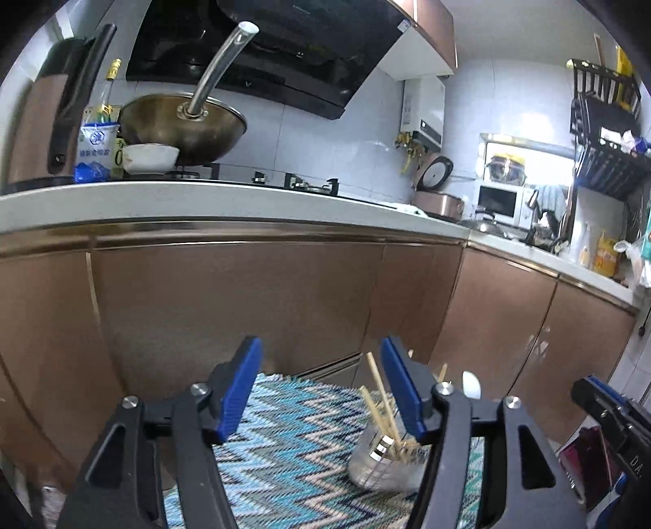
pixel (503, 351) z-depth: 806 millimetres
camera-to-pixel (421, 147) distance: 1311 millimetres
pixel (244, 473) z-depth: 240 millimetres
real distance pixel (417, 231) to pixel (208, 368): 584 millimetres
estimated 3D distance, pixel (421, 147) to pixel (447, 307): 971 millimetres
